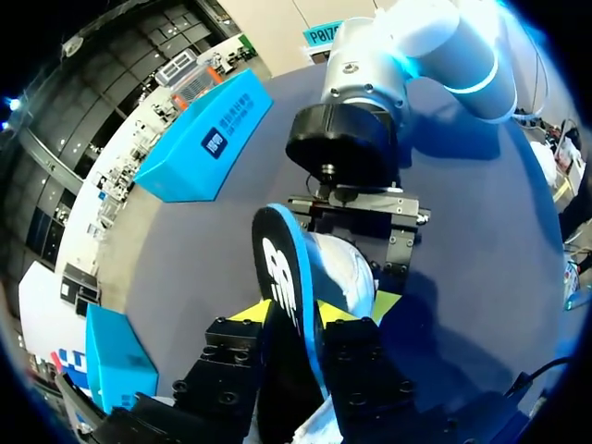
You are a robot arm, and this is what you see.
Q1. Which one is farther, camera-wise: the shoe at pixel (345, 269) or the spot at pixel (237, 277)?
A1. My answer is the spot at pixel (237, 277).

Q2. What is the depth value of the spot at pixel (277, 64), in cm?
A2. Approximately 184.1 centimetres.

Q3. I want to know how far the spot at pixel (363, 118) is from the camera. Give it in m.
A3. About 0.097 metres from the camera.

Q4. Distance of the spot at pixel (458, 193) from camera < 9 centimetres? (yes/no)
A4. no

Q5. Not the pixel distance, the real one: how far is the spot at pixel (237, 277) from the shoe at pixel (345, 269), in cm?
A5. My estimate is 20.4 centimetres.

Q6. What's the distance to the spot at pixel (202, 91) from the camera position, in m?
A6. About 2.163 metres from the camera.

